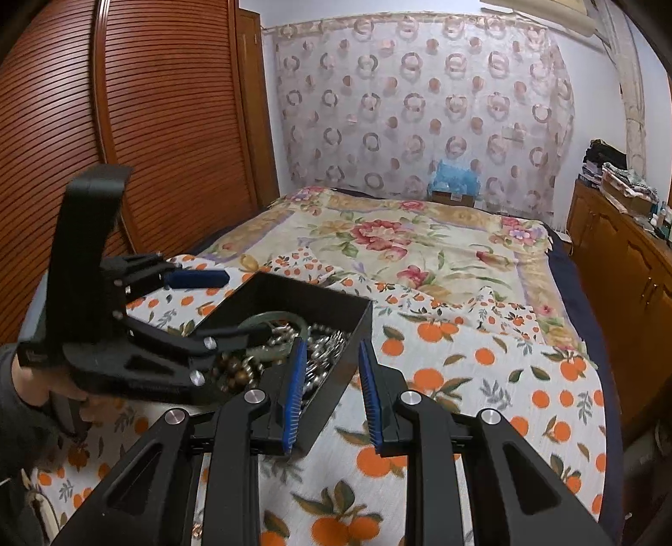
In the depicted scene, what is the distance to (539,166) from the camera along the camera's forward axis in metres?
1.35

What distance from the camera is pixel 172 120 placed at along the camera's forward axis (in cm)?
75.6

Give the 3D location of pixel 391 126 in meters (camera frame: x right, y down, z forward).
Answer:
(0.410, -1.084, 1.722)

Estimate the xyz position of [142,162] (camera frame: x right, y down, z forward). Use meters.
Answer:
(-0.690, -0.403, 0.697)

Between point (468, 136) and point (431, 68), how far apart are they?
568 mm

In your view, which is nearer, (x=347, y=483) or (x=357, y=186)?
(x=347, y=483)

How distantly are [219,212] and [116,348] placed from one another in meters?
1.17

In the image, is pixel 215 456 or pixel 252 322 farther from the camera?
pixel 252 322

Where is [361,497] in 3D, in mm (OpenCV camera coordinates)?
(19, 156, 134)

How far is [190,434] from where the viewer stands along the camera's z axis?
0.06 m

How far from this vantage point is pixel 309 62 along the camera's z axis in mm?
1604

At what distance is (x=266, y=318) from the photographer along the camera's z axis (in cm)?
27.1

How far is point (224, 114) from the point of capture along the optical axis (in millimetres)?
993

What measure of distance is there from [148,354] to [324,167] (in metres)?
2.21

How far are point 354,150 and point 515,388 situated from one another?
6.723 feet

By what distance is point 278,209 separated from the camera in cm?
126.4

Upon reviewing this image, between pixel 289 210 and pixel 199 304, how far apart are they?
997 millimetres

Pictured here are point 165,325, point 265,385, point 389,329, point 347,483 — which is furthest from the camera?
point 165,325

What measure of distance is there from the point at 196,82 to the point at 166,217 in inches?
23.62

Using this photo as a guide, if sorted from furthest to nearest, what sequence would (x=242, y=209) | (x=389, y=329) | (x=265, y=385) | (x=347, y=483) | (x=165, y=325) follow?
1. (x=242, y=209)
2. (x=165, y=325)
3. (x=389, y=329)
4. (x=347, y=483)
5. (x=265, y=385)

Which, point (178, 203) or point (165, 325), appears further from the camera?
point (178, 203)

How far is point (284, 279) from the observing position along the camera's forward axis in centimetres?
25.6

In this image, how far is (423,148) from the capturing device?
1.73 metres
